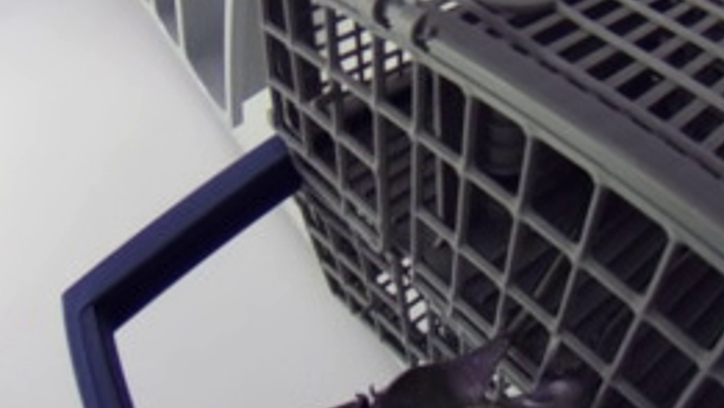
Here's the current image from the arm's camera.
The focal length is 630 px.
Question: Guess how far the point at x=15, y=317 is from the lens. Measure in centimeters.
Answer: 66.9

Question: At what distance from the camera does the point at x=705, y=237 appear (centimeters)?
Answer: 7.6

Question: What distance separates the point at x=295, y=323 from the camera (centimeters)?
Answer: 72.1

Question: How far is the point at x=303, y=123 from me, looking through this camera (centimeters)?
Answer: 17.1

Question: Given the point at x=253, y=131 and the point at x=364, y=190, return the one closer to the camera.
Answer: point at x=364, y=190

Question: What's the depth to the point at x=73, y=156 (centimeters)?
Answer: 76.5

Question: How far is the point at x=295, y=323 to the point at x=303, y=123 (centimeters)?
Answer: 57.6

